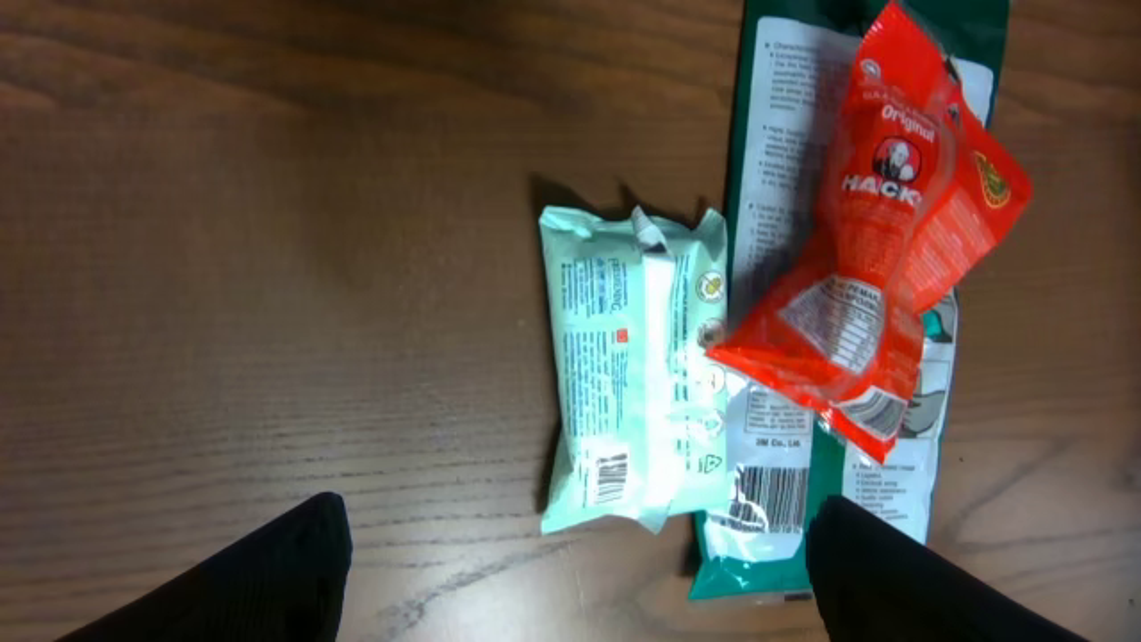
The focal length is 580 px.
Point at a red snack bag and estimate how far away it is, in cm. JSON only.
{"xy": [924, 188], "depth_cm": 21.2}
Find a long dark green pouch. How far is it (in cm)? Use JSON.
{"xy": [794, 466], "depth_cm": 26.4}
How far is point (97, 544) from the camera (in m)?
0.203
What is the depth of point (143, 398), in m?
0.202
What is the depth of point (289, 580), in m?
0.079
